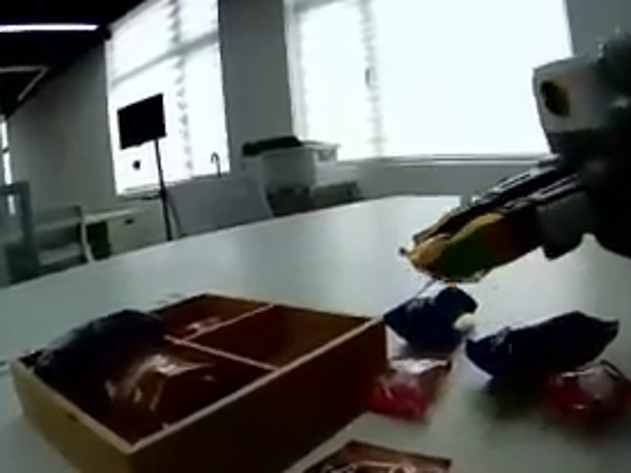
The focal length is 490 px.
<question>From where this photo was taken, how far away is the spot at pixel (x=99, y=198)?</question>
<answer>4.59 m</answer>
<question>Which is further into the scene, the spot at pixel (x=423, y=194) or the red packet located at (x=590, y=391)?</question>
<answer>the spot at pixel (x=423, y=194)</answer>
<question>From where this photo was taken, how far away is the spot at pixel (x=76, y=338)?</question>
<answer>0.27 m</answer>
